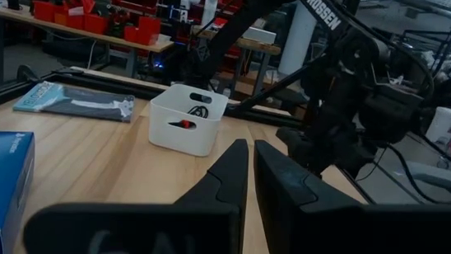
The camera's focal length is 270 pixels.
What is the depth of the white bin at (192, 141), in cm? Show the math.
True size ~ 13.3 cm
Edge pixels: (150, 109), (217, 127)
Size in pixels = sqrt((217 - 150)**2 + (127 - 109)**2) = 69 px
Depth = focal length * true size / size in pixels = 270 * 13.3 / 69 = 52.0 cm
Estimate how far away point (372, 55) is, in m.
0.394
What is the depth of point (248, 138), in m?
0.673
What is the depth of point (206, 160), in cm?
51.5
